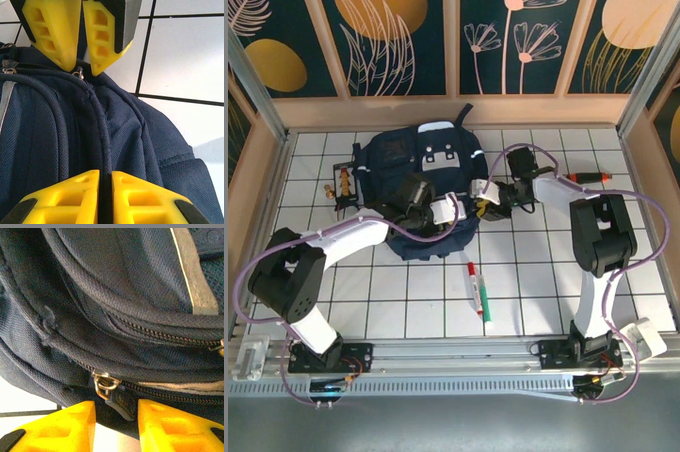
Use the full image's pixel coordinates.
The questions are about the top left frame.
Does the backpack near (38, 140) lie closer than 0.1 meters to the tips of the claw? yep
